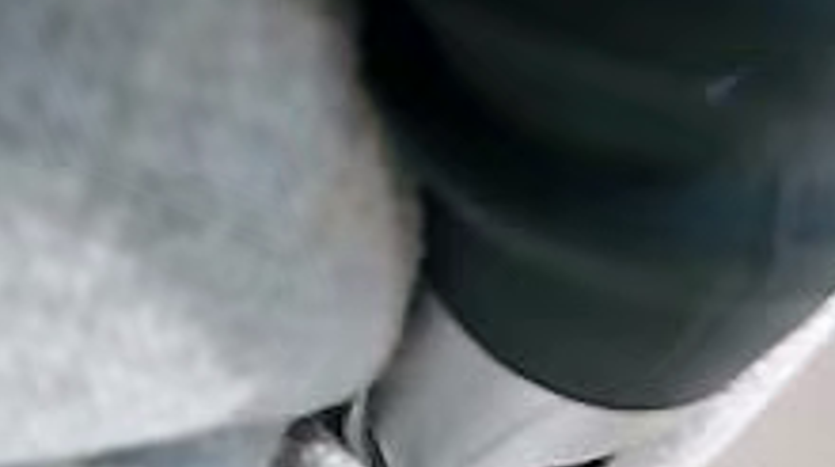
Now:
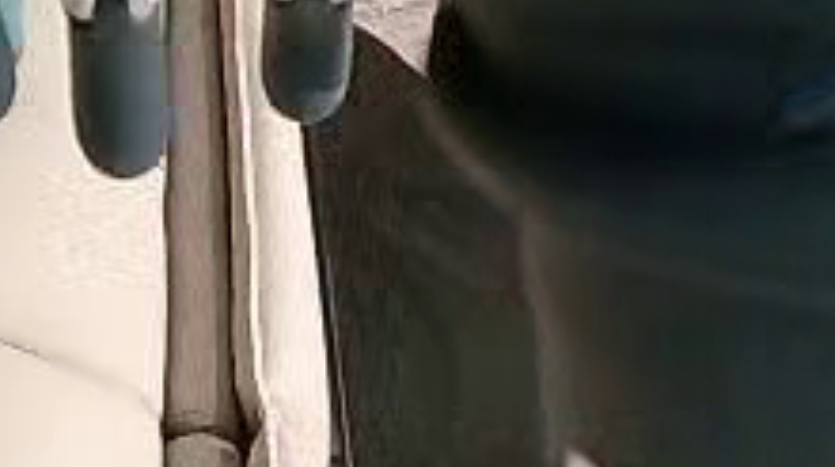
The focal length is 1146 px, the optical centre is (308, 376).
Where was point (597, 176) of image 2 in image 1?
on the gripper
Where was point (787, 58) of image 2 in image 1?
on the gripper
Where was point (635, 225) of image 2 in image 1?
on the gripper
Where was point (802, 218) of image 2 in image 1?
on the gripper
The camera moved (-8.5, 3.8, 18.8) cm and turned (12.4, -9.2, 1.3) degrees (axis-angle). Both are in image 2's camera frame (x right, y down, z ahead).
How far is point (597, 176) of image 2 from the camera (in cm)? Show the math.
Same point in image 1: it moves with the camera, so can't triangulate
Depth ≈ 6.3 cm
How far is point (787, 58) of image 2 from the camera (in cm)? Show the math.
Same point in image 1: it moves with the camera, so can't triangulate
Depth ≈ 5.5 cm
